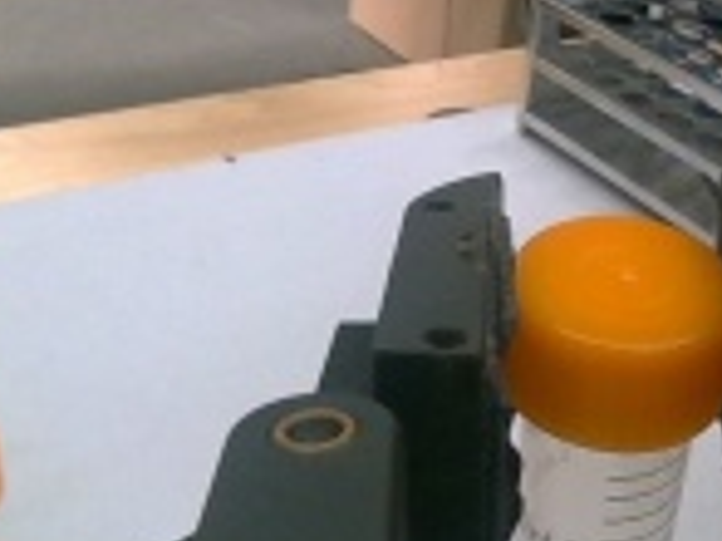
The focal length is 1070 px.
* **the surface at (316, 277) observed depth:** 41 cm
* **the surface at (459, 169) observed depth:** 49 cm
* **the surface at (7, 120) observed depth:** 197 cm
* **the surface at (694, 513) observed depth:** 32 cm
* **the surface at (287, 184) observed depth:** 47 cm
* **the surface at (326, 253) observed depth:** 43 cm
